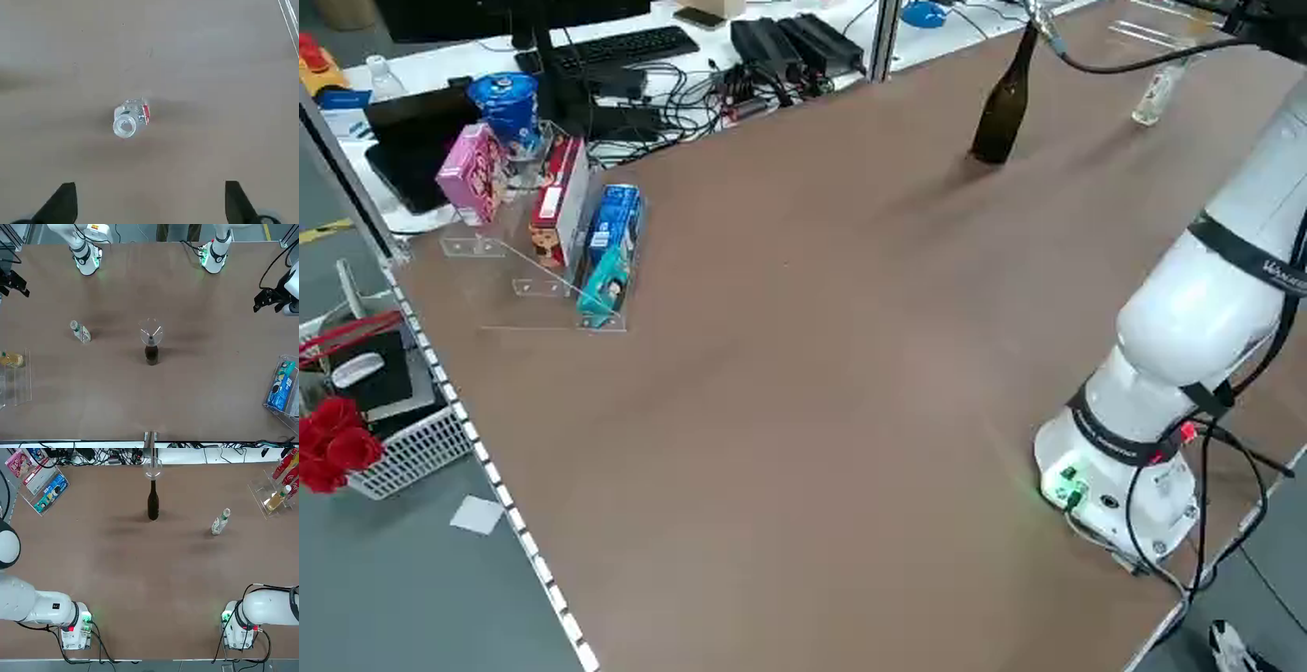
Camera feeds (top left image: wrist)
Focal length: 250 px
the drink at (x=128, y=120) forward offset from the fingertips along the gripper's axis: 290 millimetres
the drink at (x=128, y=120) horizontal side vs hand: left
